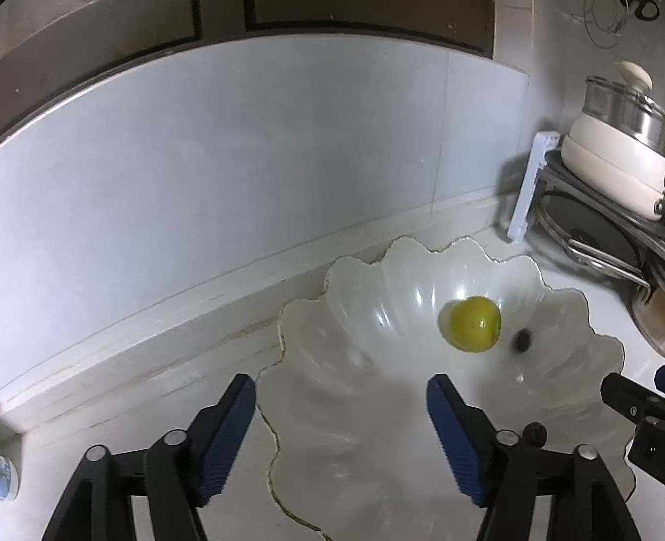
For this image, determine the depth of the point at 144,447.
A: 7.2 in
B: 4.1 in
A
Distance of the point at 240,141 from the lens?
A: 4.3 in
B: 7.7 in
B
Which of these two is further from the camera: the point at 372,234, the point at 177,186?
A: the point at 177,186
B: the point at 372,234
B
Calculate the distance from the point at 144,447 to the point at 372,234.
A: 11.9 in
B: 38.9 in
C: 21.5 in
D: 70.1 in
A
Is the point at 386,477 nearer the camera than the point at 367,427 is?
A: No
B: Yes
B
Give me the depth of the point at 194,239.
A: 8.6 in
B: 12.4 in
A
